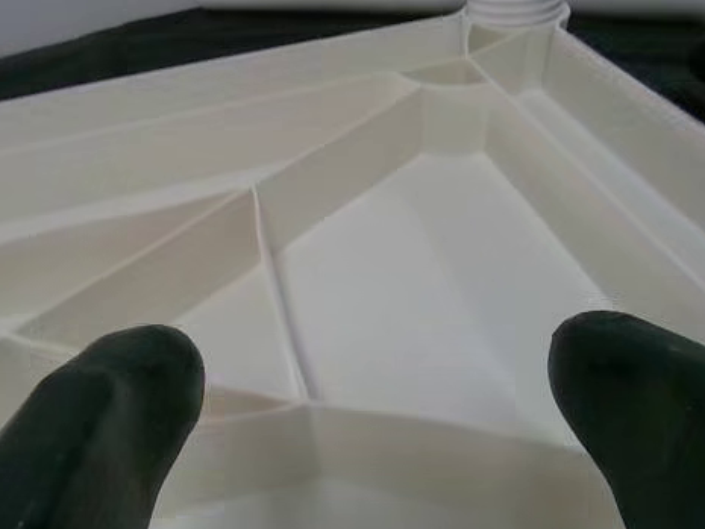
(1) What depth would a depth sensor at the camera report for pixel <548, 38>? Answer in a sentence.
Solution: I'd estimate 280 millimetres.
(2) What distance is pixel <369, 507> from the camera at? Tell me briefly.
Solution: 139 millimetres from the camera.
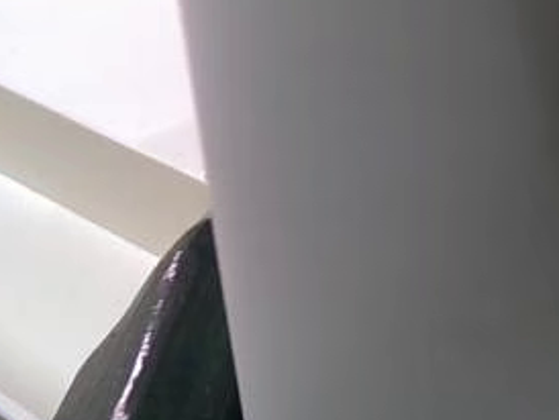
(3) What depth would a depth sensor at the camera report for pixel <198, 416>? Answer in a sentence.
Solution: I'd estimate 63 millimetres.
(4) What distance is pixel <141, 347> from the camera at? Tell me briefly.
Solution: 67 millimetres from the camera.
